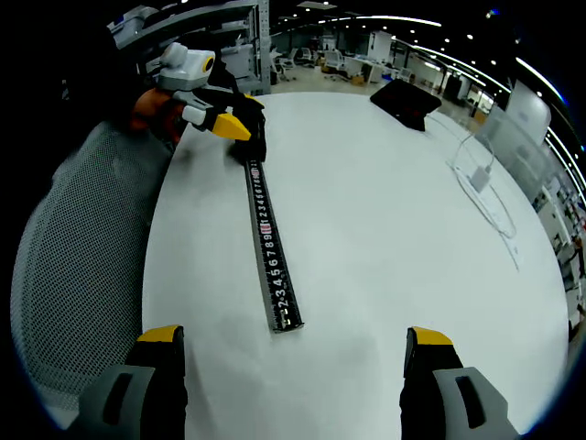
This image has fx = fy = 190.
Prompt: I'd like to know the distance between the spot at pixel (229, 231) and the spot at pixel (450, 319). I need it in mm. Roughly is fine. Tell me briefly.
Response: It's about 275 millimetres.

Prompt: Find the depth of the spot at pixel (278, 110). I need it in mm. Roughly is fine. Tell me briefly.
Response: About 398 millimetres from the camera.

Prompt: By what amount is the spot at pixel (409, 212) deeper than the spot at pixel (450, 319) in mm? Roughly is fine. Tell me briefly.
Response: By about 81 millimetres.

Prompt: what is distance of the spot at pixel (329, 274) to the camera
I need it in mm. Roughly is fine. Tell me briefly.
Response: Estimated at 182 millimetres.

Prompt: Check the photo: how much farther is the spot at pixel (236, 77) than the spot at pixel (229, 231) in mm? Roughly is fine. Tell me briefly.
Response: Estimated 701 millimetres.

Prompt: Can you tell how far the spot at pixel (330, 197) is from the camera in mm? Roughly is fine. Tell me briefly.
Response: About 238 millimetres from the camera.

